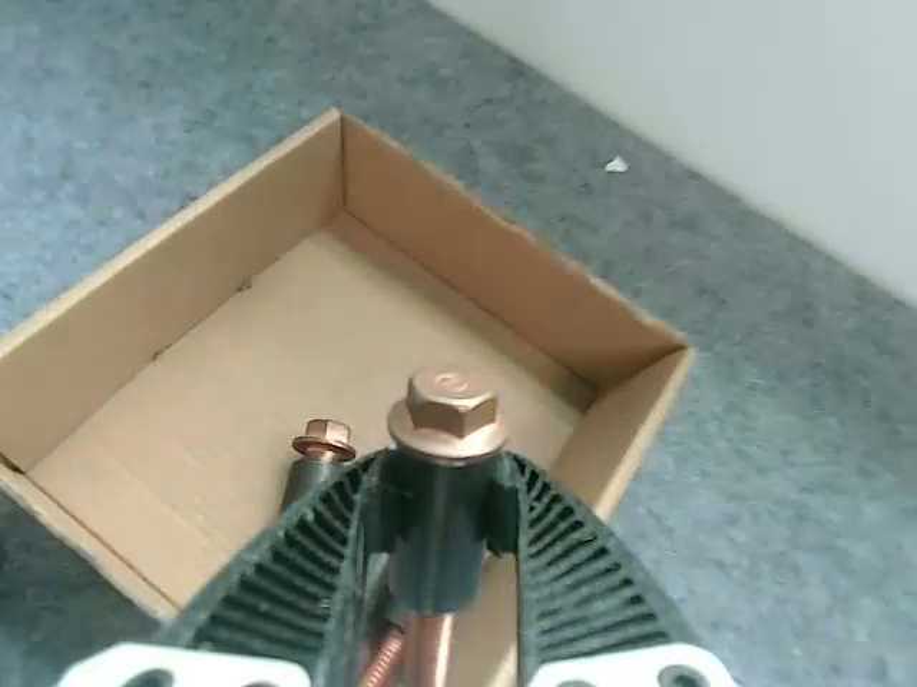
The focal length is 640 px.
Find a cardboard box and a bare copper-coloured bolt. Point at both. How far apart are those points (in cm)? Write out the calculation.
Cardboard box: at (335, 271), depth: about 25.6 cm
Bare copper-coloured bolt: at (447, 421), depth: about 10.3 cm
Gap in the image plane: about 6.5 cm
Depth gap = 25.6 - 10.3 = 15.3 cm
Total distance = sqrt(gap in the image plane^2 + depth gap^2) = sqrt(6.5^2 + 15.3^2) = 16.6 cm
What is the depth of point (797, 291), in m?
0.306
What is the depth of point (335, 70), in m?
0.320
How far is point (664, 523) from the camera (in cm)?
23.3
